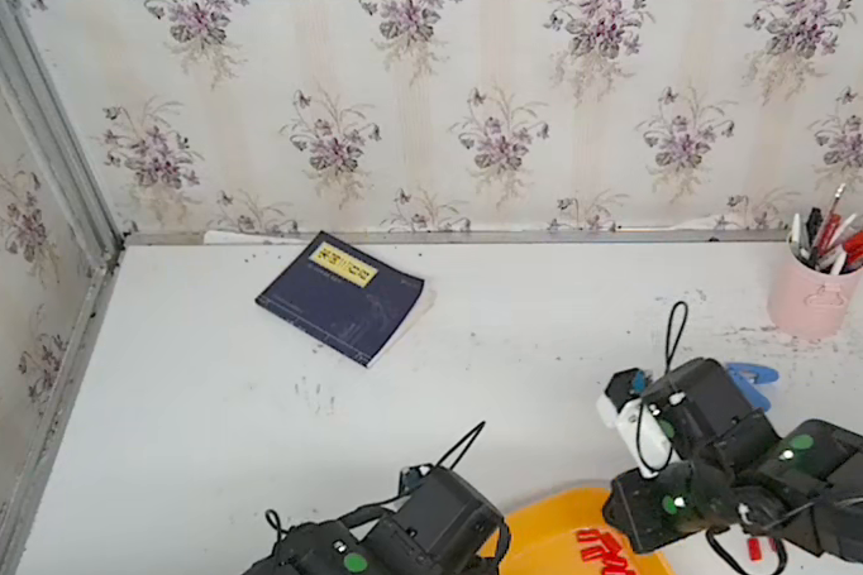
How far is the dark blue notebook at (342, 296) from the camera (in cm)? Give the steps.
True size: about 13.0 cm
Edge pixels: (317, 339), (367, 252)
Size in the image = sqrt((367 - 317)^2 + (339 - 252)^2) = 100 px
Focal length: about 920 px
Depth = focal length * true size / size in the image = 920 * 13.0 / 100 = 119.6 cm
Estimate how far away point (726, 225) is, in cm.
127.1
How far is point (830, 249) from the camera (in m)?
1.087
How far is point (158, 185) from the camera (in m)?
1.204
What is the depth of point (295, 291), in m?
1.156
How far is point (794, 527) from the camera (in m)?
0.613
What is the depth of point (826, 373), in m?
1.089
